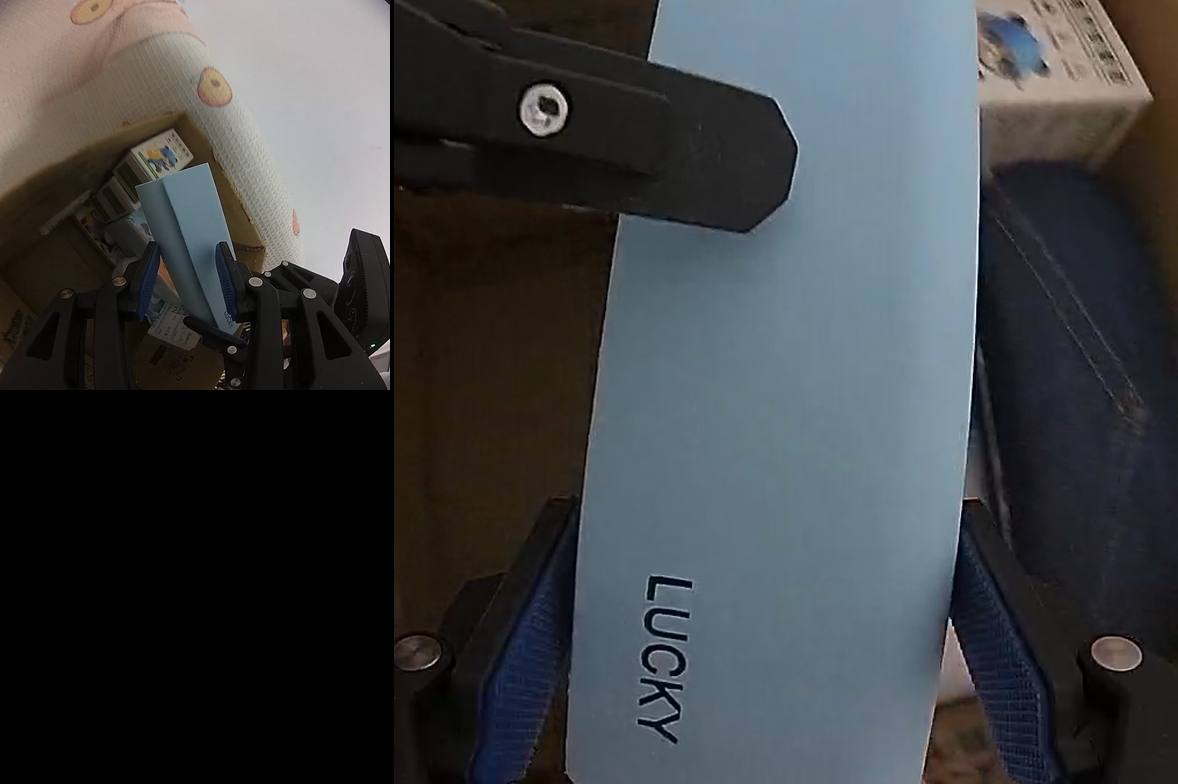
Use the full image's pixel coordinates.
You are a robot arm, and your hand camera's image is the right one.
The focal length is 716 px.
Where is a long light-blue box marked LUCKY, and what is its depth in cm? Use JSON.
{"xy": [791, 296], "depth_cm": 10.6}
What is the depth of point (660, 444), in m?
0.105
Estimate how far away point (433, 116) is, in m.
0.064
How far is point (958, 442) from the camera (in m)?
0.104
